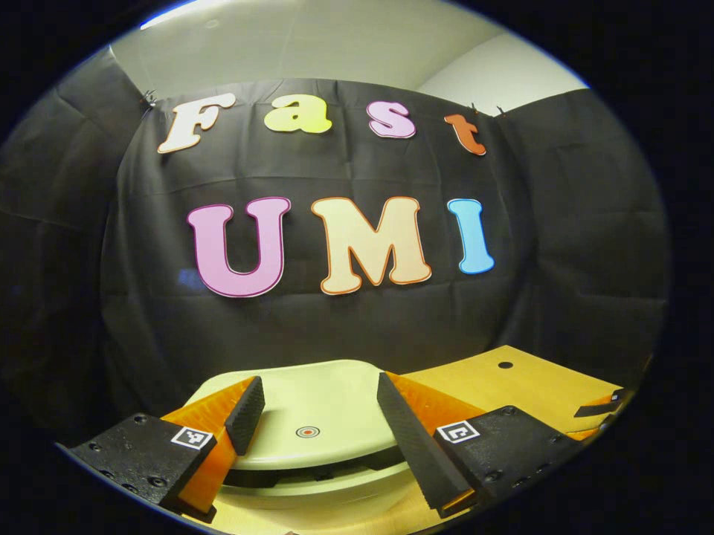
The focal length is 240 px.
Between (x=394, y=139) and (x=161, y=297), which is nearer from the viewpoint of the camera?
(x=161, y=297)

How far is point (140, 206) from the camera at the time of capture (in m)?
0.468

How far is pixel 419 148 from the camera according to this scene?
0.715m

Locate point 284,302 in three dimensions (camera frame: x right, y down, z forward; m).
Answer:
(-0.186, 0.102, 0.588)

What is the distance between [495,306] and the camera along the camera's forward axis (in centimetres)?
77.3

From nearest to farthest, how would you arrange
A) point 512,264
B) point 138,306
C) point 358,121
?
1. point 138,306
2. point 358,121
3. point 512,264

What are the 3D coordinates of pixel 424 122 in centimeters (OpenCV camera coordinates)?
(28.7, -62.1, 73.0)

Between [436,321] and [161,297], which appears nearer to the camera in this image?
[161,297]

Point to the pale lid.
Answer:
[318, 404]

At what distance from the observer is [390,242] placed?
2.194 ft

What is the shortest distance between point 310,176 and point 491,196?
674 mm

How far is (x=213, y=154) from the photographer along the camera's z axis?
0.532 meters

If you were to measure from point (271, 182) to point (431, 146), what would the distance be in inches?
22.78

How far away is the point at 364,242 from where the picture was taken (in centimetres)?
64.7

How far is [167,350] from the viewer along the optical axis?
1.628ft

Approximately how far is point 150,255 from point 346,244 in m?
0.569

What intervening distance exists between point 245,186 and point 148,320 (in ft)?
1.764

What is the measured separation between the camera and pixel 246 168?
56.0cm
